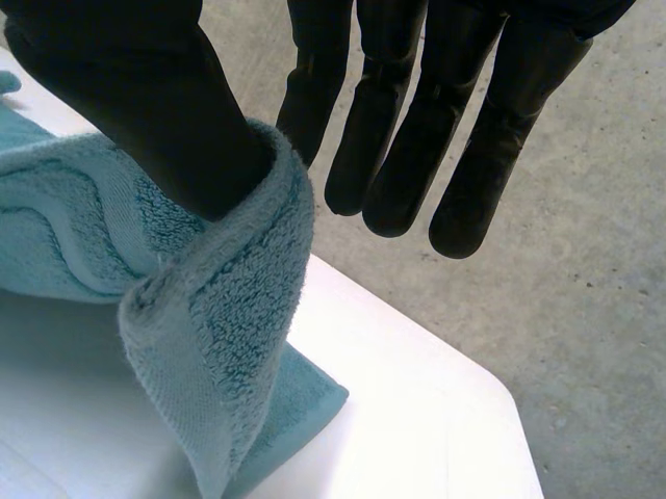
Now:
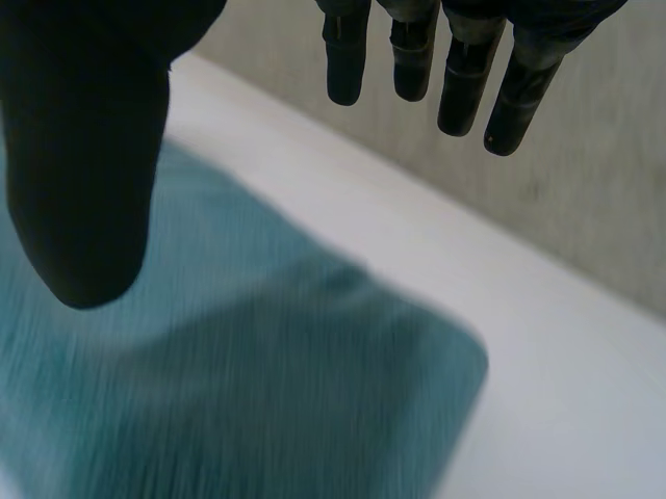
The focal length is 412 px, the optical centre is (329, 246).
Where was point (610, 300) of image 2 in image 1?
[366, 296]
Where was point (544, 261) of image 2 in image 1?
[321, 265]
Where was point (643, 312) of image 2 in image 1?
[392, 305]
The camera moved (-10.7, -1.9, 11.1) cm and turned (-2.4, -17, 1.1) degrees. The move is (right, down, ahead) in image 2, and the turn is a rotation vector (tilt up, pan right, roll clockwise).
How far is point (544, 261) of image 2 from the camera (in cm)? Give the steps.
In image 1: (321, 265)
Lens distortion: small
Corrected for the turn = (321, 265) rotated by (2.4, 17, -1.1) degrees = (446, 247)
Parallax in x = 446 - 544 = -98 px
Pixels from centre = 446 - 329 = 117 px
Depth = (focal length * move right - pixels from centre * move ahead) / parallax = (412 * (-10.7) - 117 * 11.1) / (-98) = (-4408.4 - 1298.7) / (-98) = -5707.1 / (-98) = 58.2 cm
